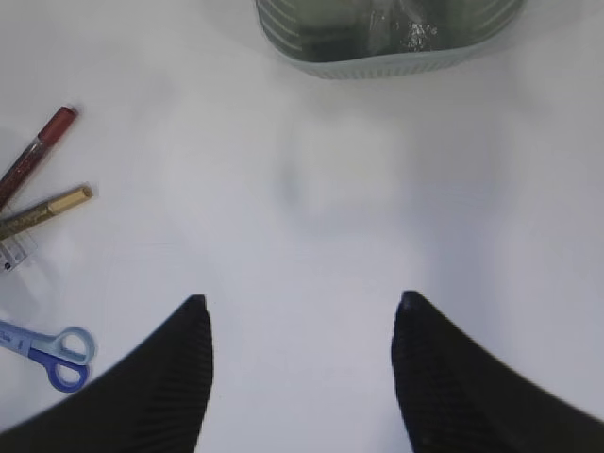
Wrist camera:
Seen from the wrist camera, the red glue pen at (37, 151) is offset from the fingertips by 20.8 cm left.
In the gripper's forward direction, the gap from the tips to the red glue pen at (37, 151) measures 27.0 cm.
The planar move that aligns the end effector with the crinkled plastic sheet at (410, 33) is 8.4 cm right and 5.0 cm up.
Relative to my fingers, the basket at (377, 42) is on my right.
The approach depth from the fingertips to the basket at (377, 42) is about 25.8 cm.
Measured from the camera, the crinkled plastic sheet at (410, 33) is 33.4 cm away.
